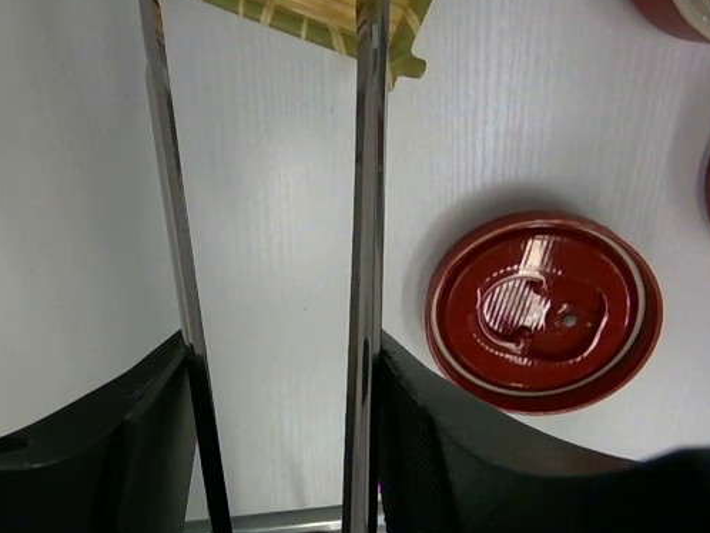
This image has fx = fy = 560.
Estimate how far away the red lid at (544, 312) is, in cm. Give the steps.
Physical size ≈ 11.8 cm
Endpoints: (426, 312), (660, 312)
Apparent size = 660 - 426 = 234 px
Depth = focal length · physical size / apparent size = 560 · 11.8 / 234 = 28.2 cm
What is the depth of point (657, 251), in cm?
31.5
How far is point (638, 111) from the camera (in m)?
0.28
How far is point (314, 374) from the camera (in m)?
0.34
